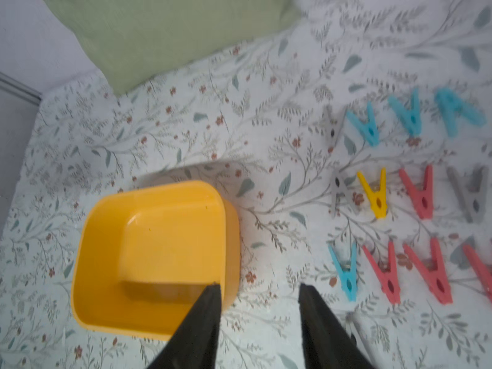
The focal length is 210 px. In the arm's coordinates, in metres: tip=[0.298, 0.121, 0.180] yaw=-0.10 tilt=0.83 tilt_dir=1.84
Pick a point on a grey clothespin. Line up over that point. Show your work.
Grey clothespin: at (471, 196)
Where the gripper would land: (311, 268)
Error right in the image ≈ 0.161 m
Error up in the image ≈ 0.069 m
Image right, in the arm's axes = (cos(yaw), sin(yaw)) = (cos(-0.10), sin(-0.10)) = (0.995, -0.100)
Image up, in the arm's axes = (-sin(yaw), cos(yaw)) = (0.100, 0.995)
Move = error right × image right + error up × image up = 0.161 × (0.995, -0.100) + 0.069 × (0.100, 0.995) = (0.167, 0.053) m
Target = tip + move = (0.298, 0.121) + (0.167, 0.053) = (0.465, 0.174) m
Distance to move = √(0.167² + 0.053²) = 0.175 m
Lined up to begin with (within 0.02 m)? 0.175 ≥ 0.02, so no
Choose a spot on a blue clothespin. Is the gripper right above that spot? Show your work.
Blue clothespin: at (450, 104)
Where the gripper would land: (311, 268)
Error right in the image ≈ 0.165 m
Error up in the image ≈ 0.167 m
Image right, in the arm's axes = (cos(yaw), sin(yaw)) = (cos(-0.10), sin(-0.10)) = (0.995, -0.100)
Image up, in the arm's axes = (-sin(yaw), cos(yaw)) = (0.100, 0.995)
Move = error right × image right + error up × image up = 0.165 × (0.995, -0.100) + 0.167 × (0.100, 0.995) = (0.181, 0.150) m
Target = tip + move = (0.298, 0.121) + (0.181, 0.150) = (0.479, 0.271) m
Distance to move = √(0.181² + 0.150²) = 0.235 m
Lined up (within 0.02 m)? 0.235 ≥ 0.02, so no
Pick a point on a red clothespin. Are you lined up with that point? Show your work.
Red clothespin: at (434, 275)
Where the gripper would land: (311, 268)
Error right in the image ≈ 0.118 m
Error up in the image ≈ -0.001 m
Image right, in the arm's axes = (cos(yaw), sin(yaw)) = (cos(-0.10), sin(-0.10)) = (0.995, -0.100)
Image up, in the arm's axes = (-sin(yaw), cos(yaw)) = (0.100, 0.995)
Move = error right × image right + error up × image up = 0.118 × (0.995, -0.100) + (-0.001) × (0.100, 0.995) = (0.117, -0.013) m
Target = tip + move = (0.298, 0.121) + (0.117, -0.013) = (0.415, 0.108) m
Distance to move = √(0.117² + (-0.013)²) = 0.118 m
Lined up (within 0.02 m)? 0.118 ≥ 0.02, so no
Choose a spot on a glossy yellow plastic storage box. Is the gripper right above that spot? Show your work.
Glossy yellow plastic storage box: at (160, 244)
Where the gripper would land: (311, 268)
Error right in the image ≈ -0.241 m
Error up in the image ≈ 0.026 m
Image right, in the arm's axes = (cos(yaw), sin(yaw)) = (cos(-0.10), sin(-0.10)) = (0.995, -0.100)
Image up, in the arm's axes = (-sin(yaw), cos(yaw)) = (0.100, 0.995)
Move = error right × image right + error up × image up = -0.241 × (0.995, -0.100) + 0.026 × (0.100, 0.995) = (-0.237, 0.050) m
Target = tip + move = (0.298, 0.121) + (-0.237, 0.050) = (0.061, 0.171) m
Distance to move = √((-0.237)² + 0.050²) = 0.242 m
Lined up (within 0.02 m)? 0.242 ≥ 0.02, so no
